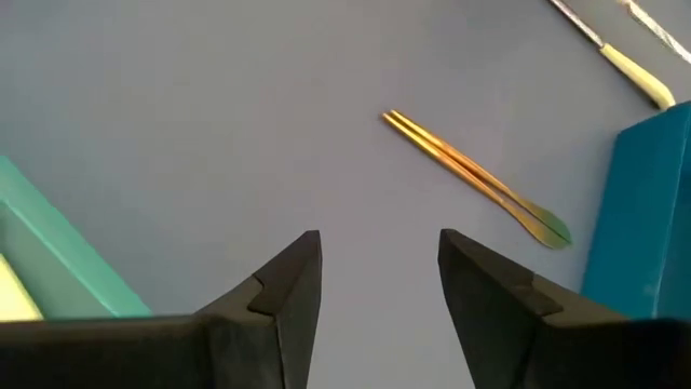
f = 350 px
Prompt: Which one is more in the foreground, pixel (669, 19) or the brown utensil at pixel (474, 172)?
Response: The brown utensil at pixel (474, 172) is nearer.

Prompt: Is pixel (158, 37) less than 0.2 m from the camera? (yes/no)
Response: No.

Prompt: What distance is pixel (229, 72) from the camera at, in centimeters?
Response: The camera is 26.5 cm from pixel (229, 72).

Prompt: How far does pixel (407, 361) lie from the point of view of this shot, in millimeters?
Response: Around 271 mm.

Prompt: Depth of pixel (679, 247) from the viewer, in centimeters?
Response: It's about 37.0 cm away.

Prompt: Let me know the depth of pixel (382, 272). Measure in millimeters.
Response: The camera is 275 mm from pixel (382, 272).

